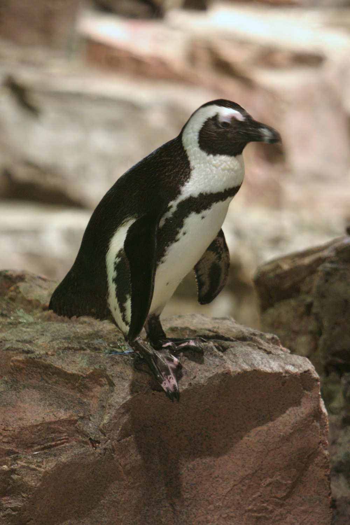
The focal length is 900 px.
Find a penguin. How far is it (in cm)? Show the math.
Location: (162, 233)
Opposite edges: (116, 324), (231, 103)
Apparent size = √((231 − 116)² + (324 − 103)²) = 249 px
True size ≈ 34.0 cm
Depth = focal length × true size ÷ apparent size = 900 × 34.0 ÷ 249 = 122.9 cm
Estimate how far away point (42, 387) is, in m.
1.208
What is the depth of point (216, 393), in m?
1.245
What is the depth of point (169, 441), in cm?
123.0
